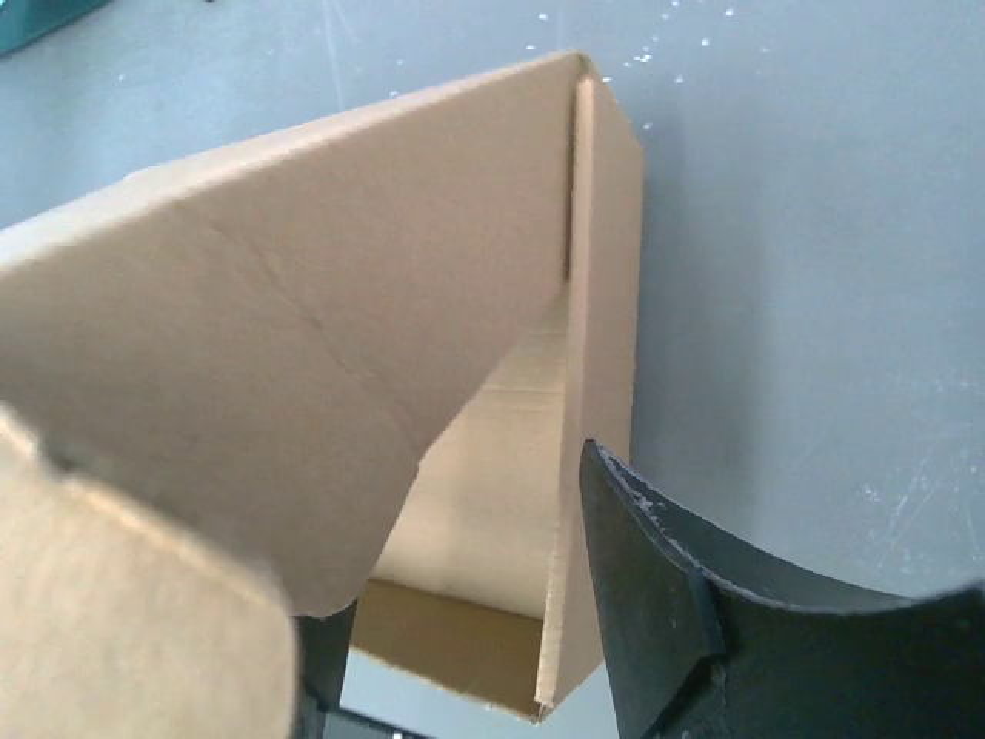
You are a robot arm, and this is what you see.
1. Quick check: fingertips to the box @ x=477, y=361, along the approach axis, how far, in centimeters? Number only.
0.9
